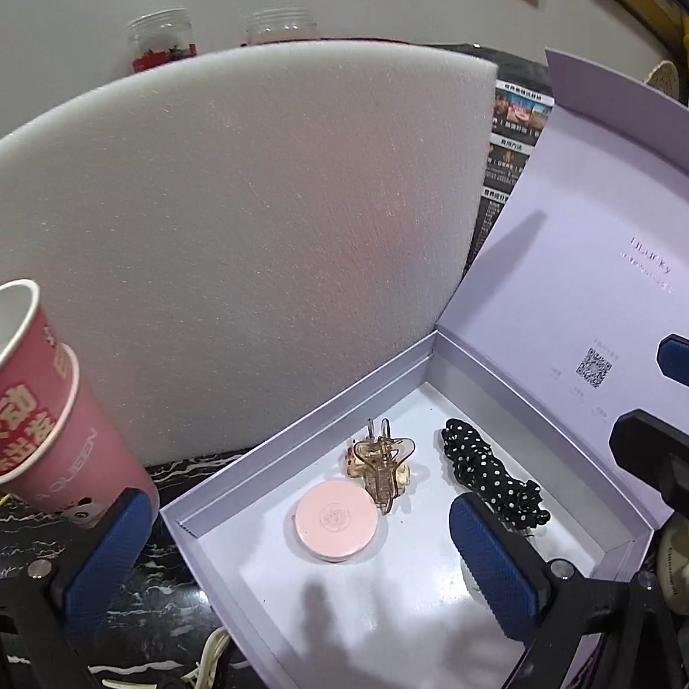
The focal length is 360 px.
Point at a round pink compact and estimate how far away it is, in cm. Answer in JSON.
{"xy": [335, 518], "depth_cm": 20.3}
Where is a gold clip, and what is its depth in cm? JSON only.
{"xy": [374, 460], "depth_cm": 21.6}
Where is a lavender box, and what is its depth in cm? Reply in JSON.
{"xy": [326, 632], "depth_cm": 17.9}
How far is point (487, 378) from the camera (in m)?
0.22
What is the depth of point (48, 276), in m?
0.14
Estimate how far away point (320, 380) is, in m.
0.24
